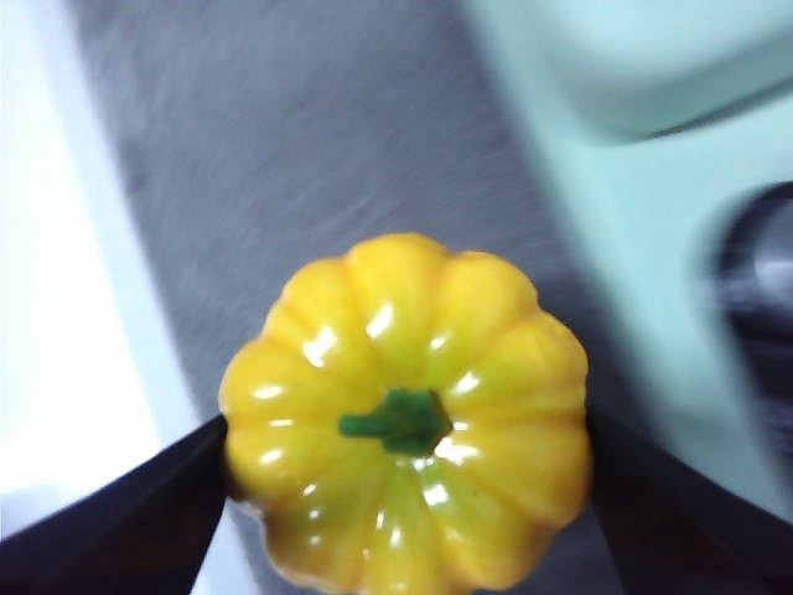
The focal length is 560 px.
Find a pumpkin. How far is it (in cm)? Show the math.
Pixel: (408, 415)
Edge pixels: (228, 422), (583, 407)
Size in pixels = √((583 − 228)² + (422 − 407)²) = 355 px
True size ≈ 6.5 cm
Depth = focal length × true size ÷ size in pixels = 560 × 6.5 ÷ 355 = 10.3 cm
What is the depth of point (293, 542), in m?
0.094
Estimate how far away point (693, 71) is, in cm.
12.7
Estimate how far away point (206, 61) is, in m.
0.235
